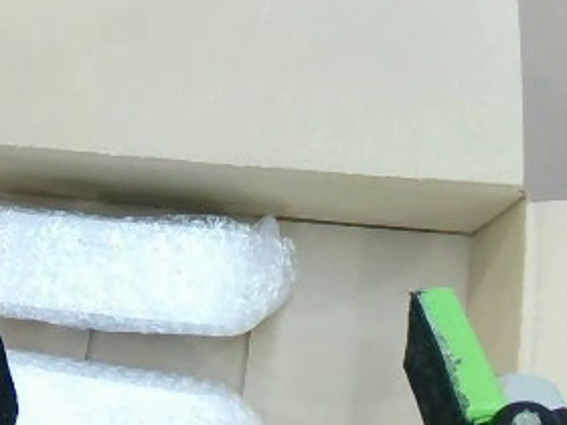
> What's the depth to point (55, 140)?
Looks like 33.2 cm.
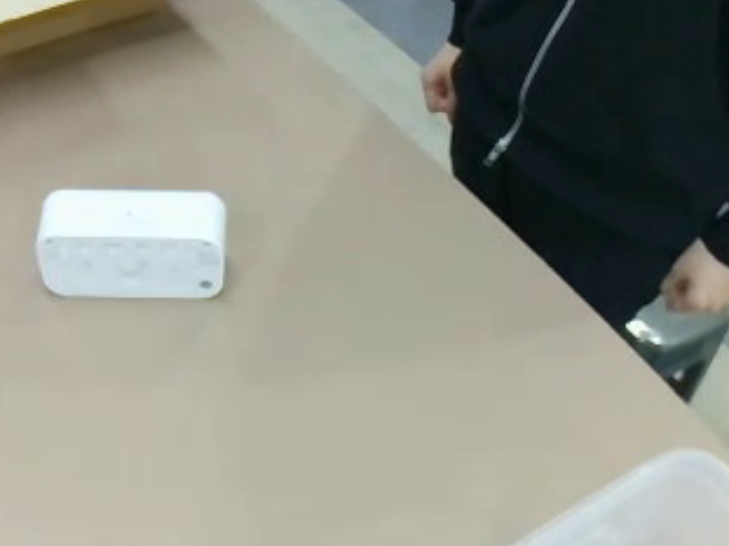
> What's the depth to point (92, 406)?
Looks like 56.0 cm.
